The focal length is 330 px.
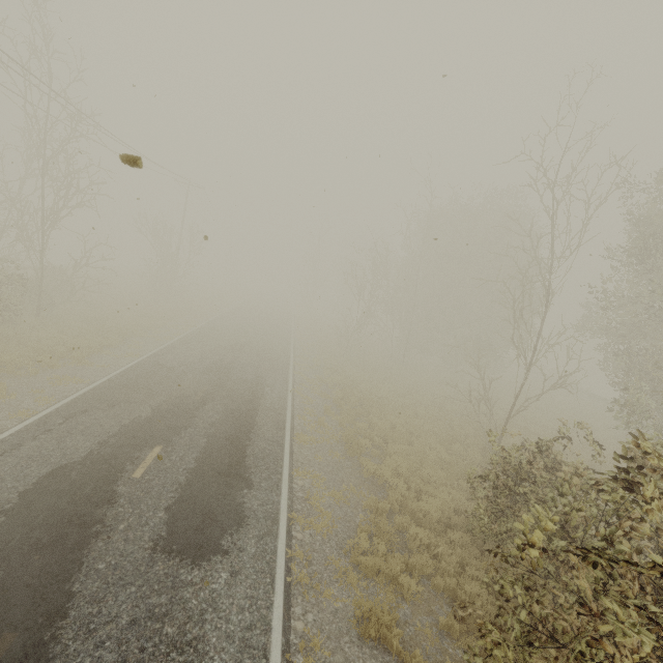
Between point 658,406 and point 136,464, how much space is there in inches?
881

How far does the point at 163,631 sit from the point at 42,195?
20.0m

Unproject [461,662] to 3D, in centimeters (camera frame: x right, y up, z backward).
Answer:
(229, -584, -585)

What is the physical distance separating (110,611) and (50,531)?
2.13 meters

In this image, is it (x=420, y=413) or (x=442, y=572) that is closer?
(x=442, y=572)

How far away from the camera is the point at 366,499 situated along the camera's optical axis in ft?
31.7

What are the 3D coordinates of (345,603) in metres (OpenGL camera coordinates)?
(0.27, -5.24, -6.39)

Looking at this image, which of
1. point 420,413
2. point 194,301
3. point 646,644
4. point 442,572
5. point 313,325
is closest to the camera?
point 646,644

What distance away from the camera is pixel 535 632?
4.55 m

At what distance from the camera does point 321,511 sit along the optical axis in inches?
342

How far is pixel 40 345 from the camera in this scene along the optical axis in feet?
45.5

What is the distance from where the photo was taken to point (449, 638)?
6215 mm

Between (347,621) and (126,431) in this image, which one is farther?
(126,431)

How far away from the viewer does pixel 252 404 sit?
44.7 feet

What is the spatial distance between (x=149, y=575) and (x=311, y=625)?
2943 mm

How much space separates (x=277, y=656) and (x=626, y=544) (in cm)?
507

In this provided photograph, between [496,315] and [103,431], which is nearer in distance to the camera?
[103,431]

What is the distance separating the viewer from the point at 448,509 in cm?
976

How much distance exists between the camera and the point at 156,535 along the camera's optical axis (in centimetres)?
654

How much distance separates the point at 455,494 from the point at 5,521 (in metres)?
11.1

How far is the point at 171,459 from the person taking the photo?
29.2ft

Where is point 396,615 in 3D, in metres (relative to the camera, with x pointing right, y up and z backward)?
(1.20, -5.27, -6.14)

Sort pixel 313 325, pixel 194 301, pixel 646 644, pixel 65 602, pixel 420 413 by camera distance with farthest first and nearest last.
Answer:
pixel 313 325 → pixel 194 301 → pixel 420 413 → pixel 65 602 → pixel 646 644
